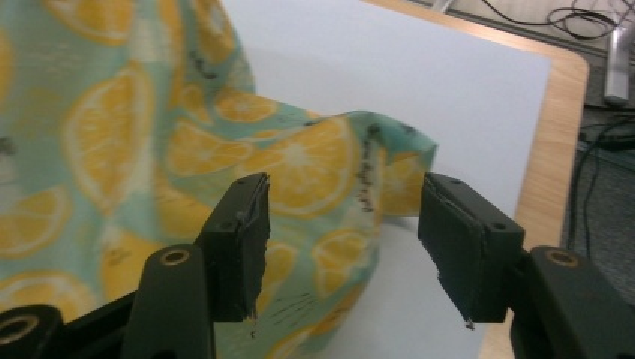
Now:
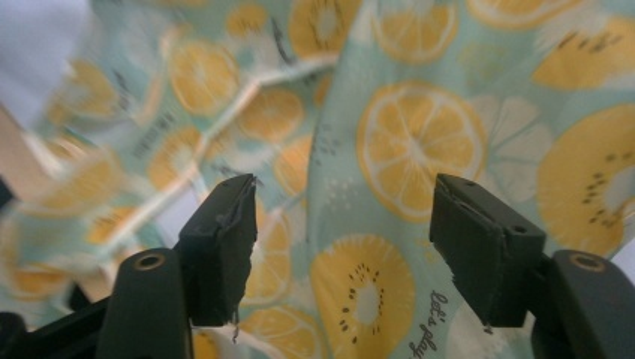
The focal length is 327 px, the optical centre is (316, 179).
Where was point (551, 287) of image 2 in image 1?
on the gripper
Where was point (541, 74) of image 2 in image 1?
[101, 273]
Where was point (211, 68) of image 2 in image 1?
out of view
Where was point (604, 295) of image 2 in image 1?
on the gripper
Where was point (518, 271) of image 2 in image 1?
on the gripper
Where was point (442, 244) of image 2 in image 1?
on the gripper
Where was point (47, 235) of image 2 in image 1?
out of view
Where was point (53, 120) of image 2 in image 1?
out of view
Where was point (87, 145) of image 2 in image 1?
out of view
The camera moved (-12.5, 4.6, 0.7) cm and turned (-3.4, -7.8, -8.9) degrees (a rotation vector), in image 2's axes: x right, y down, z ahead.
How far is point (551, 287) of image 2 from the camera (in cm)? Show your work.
In image 1: it moves with the camera, so can't triangulate
Depth ≈ 6.1 cm
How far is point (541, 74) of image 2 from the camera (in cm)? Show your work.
In image 1: (101, 273)
Lens distortion: small
Without the rotation = (101, 273) rotated by (3.4, 7.8, 8.9) degrees = (153, 218)
Disparity in x = 153 − 541 = -388 px
Pixels from centre = 153 − 316 = -163 px
Depth = (focal length × move right − pixels from centre × move ahead) ÷ disparity = (327 × (-12.5) − (-163) × 0.7) ÷ (-388) = (-4087.5 − (-114.1)) ÷ (-388) = -3973.4 ÷ (-388) = 10.2 cm
